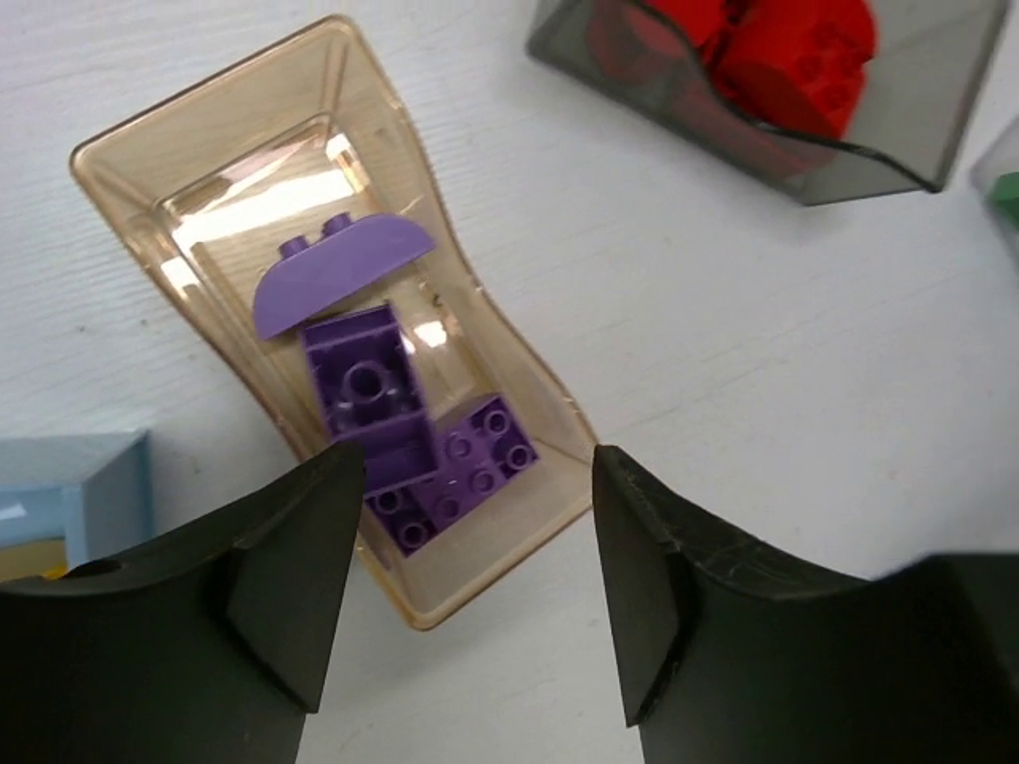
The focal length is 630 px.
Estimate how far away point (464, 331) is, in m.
0.245
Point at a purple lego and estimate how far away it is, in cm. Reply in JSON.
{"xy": [355, 253], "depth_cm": 20.0}
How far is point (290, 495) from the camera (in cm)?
10.7
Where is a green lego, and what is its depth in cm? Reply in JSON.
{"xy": [1003, 198], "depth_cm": 31.8}
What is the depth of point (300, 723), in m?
0.108
